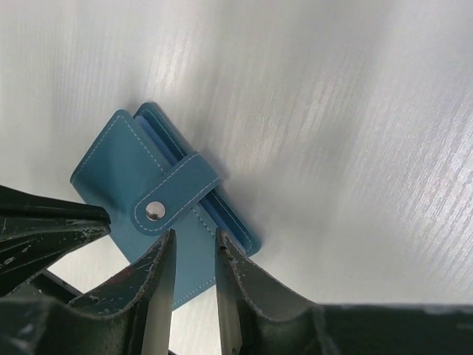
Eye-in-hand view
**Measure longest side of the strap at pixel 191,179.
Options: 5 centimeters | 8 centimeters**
5 centimeters

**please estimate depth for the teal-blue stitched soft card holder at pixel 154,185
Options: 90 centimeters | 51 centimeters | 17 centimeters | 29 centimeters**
17 centimeters

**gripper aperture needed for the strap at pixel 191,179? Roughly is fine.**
2 centimeters.

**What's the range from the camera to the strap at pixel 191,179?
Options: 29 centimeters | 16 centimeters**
16 centimeters

